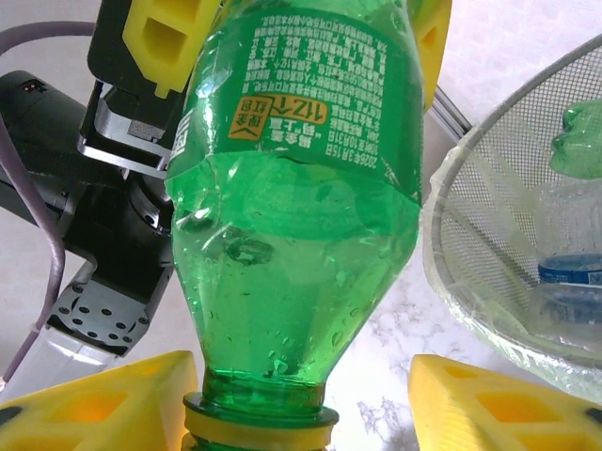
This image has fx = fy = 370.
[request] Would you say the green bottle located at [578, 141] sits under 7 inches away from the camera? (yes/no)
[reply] no
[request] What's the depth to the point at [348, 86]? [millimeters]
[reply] 63 millimeters
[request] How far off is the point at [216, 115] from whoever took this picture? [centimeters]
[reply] 6.4 centimeters
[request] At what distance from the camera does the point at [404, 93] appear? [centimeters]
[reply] 6.8 centimeters
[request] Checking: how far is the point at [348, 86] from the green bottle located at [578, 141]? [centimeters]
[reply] 30.4 centimeters
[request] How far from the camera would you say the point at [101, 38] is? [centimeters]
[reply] 9.6 centimeters
